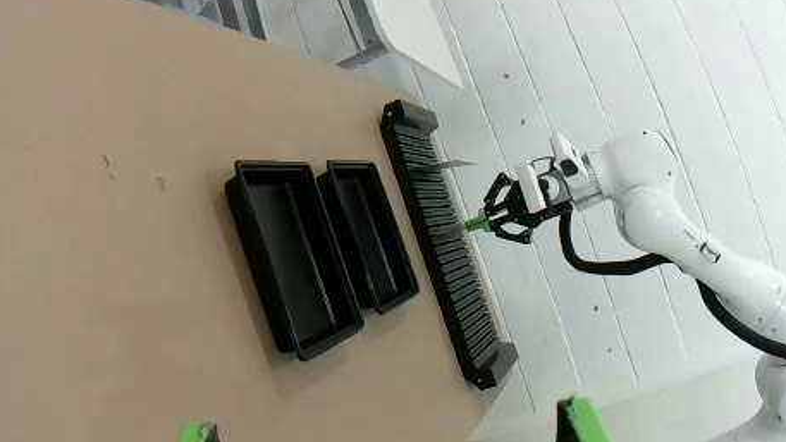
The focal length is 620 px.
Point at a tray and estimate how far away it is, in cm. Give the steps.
Pixel: (293, 253)
Edges: (263, 163), (325, 350)
Apparent size = √((325 - 263)² + (350 - 163)²) = 197 px
True size ≈ 18.9 cm
Depth = focal length · true size / apparent size = 620 · 18.9 / 197 = 59.5 cm
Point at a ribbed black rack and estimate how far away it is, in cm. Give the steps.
Pixel: (487, 356)
Edges: (399, 101), (496, 383)
Apparent size = √((496 - 399)² + (383 - 101)²) = 298 px
True size ≈ 47.7 cm
Depth = focal length · true size / apparent size = 620 · 47.7 / 298 = 99.2 cm
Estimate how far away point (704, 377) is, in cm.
190.4
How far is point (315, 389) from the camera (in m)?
0.582
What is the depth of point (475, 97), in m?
2.183
